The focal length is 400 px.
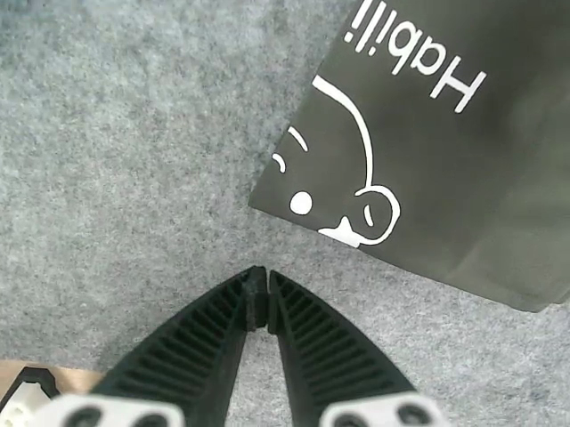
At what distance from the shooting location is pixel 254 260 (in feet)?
0.705

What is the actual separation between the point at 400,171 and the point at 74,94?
152 millimetres

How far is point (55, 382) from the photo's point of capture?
0.241 meters

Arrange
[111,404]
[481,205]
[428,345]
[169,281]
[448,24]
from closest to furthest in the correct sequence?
[111,404] → [448,24] → [481,205] → [169,281] → [428,345]

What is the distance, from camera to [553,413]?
0.265 metres

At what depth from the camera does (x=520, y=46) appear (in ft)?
0.547

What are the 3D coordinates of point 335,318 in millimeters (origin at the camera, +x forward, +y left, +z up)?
(108, -11, -28)

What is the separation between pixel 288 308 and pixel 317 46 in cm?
12.0

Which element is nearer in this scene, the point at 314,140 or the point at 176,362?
the point at 176,362

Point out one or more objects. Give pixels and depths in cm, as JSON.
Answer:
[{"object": "folded black shirt", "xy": [445, 151], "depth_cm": 18.3}]

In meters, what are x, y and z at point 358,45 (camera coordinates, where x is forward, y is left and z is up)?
(0.157, -0.025, 0.066)

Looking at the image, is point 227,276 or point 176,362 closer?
point 176,362

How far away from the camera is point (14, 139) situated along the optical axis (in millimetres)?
187

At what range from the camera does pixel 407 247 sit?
197 mm

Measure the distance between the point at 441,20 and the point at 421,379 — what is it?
0.203 m

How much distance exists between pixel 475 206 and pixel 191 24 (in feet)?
0.496

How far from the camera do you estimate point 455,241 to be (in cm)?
19.3

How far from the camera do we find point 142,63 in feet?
0.584
